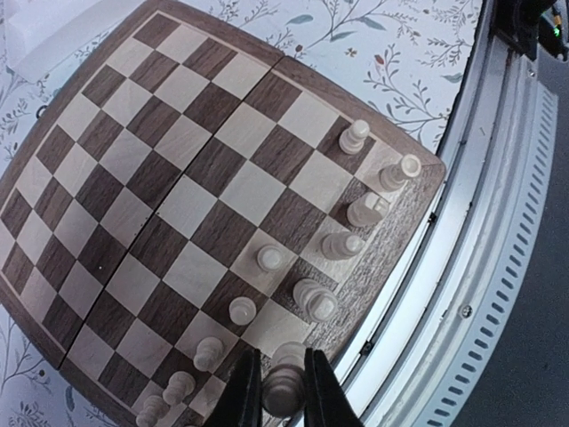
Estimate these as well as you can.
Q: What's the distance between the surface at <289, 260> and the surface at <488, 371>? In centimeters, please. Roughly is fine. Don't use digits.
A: Twenty-one centimetres
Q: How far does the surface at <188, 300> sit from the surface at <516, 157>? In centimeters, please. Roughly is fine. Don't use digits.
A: Thirty centimetres
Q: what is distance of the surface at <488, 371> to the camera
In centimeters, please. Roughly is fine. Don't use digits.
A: Nineteen centimetres
